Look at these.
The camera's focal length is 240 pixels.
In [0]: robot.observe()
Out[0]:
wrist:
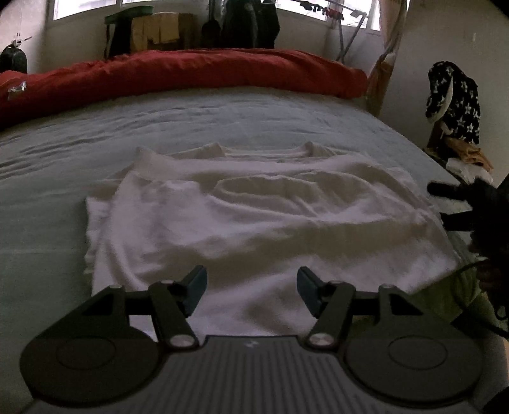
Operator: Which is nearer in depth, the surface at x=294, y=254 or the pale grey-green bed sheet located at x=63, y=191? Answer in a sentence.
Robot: For the surface at x=294, y=254 versus the pale grey-green bed sheet located at x=63, y=191, closer to the camera is the surface at x=294, y=254.
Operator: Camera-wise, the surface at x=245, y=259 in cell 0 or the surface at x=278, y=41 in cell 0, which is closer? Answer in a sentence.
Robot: Between the surface at x=245, y=259 in cell 0 and the surface at x=278, y=41 in cell 0, the one closer to the camera is the surface at x=245, y=259 in cell 0.
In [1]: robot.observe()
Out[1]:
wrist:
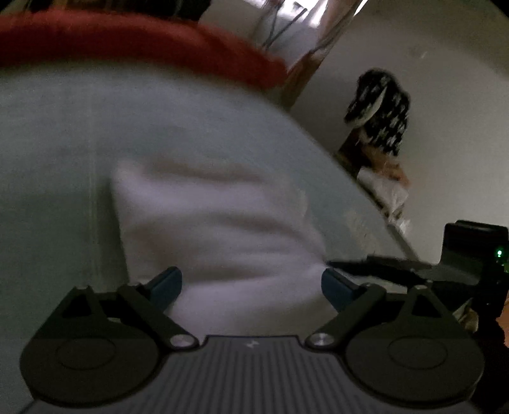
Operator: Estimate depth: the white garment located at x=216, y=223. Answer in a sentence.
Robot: The z-distance from the camera to the white garment located at x=216, y=223 is 22.0 centimeters.
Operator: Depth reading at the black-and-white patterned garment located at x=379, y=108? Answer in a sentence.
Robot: The distance between the lens and the black-and-white patterned garment located at x=379, y=108 is 92.9 centimeters.
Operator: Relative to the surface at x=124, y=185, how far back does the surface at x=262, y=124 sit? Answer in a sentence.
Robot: The distance from the camera to the surface at x=262, y=124 minus the distance to the surface at x=124, y=185 comes out to 35.9 centimeters.
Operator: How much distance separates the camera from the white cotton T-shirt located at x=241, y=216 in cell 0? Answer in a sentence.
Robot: Judging by eye, the white cotton T-shirt located at x=241, y=216 in cell 0 is 22.6 centimeters from the camera.
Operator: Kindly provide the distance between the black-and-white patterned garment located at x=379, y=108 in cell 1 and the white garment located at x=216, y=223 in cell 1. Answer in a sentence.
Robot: The segment joining the black-and-white patterned garment located at x=379, y=108 in cell 1 and the white garment located at x=216, y=223 in cell 1 has a length of 107.7 centimeters.
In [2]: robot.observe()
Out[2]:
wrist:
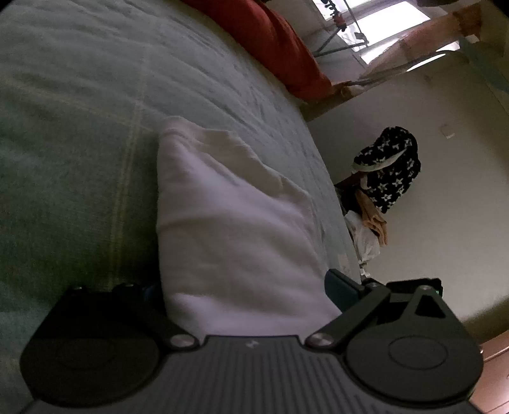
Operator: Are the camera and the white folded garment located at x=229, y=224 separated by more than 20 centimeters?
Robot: No.
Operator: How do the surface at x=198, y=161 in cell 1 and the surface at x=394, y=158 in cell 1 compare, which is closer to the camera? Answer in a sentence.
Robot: Of the surface at x=394, y=158 in cell 1 and the surface at x=198, y=161 in cell 1, the one nearer the lens is the surface at x=198, y=161 in cell 1.
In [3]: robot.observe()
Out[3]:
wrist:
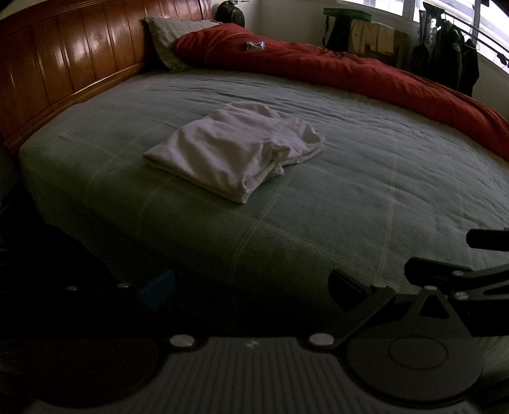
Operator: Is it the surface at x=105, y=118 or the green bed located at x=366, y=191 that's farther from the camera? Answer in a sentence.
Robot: Of the surface at x=105, y=118 and the green bed located at x=366, y=191, the more remote from the camera is the surface at x=105, y=118.
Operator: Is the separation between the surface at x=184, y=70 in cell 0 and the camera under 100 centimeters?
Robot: Yes.
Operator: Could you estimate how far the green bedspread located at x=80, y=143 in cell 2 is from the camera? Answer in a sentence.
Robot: In camera coordinates, the green bedspread located at x=80, y=143 in cell 2 has a depth of 10.3 centimeters.
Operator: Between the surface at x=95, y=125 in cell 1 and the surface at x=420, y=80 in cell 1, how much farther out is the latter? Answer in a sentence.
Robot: From the viewpoint, the surface at x=420, y=80 in cell 1 is farther than the surface at x=95, y=125 in cell 1 by approximately 69.3 centimeters.
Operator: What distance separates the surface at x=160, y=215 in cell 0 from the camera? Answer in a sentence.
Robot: The distance from the camera to the surface at x=160, y=215 in cell 0 is 20.8 centimeters.
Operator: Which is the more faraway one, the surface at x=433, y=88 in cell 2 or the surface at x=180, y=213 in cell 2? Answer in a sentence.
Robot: Comparing how far the surface at x=433, y=88 in cell 2 and the surface at x=180, y=213 in cell 2 are from the camera, the farther is the surface at x=433, y=88 in cell 2.
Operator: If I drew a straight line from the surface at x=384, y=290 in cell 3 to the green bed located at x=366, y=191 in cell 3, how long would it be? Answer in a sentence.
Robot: The Euclidean distance from the surface at x=384, y=290 in cell 3 to the green bed located at x=366, y=191 in cell 3 measures 27.2 centimeters.
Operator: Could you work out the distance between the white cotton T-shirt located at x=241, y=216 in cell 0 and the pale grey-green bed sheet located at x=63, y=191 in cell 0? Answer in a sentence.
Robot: The direct distance between the white cotton T-shirt located at x=241, y=216 in cell 0 and the pale grey-green bed sheet located at x=63, y=191 in cell 0 works out to 24.3 centimeters.
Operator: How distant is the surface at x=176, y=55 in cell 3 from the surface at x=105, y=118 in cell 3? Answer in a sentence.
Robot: Measured in 3D, the distance from the surface at x=105, y=118 in cell 3 to the surface at x=176, y=55 in cell 3 is 68.0 centimeters.
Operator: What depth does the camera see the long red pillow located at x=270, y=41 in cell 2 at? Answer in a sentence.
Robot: The camera's distance to the long red pillow located at x=270, y=41 in cell 2 comes out to 51.7 centimeters.
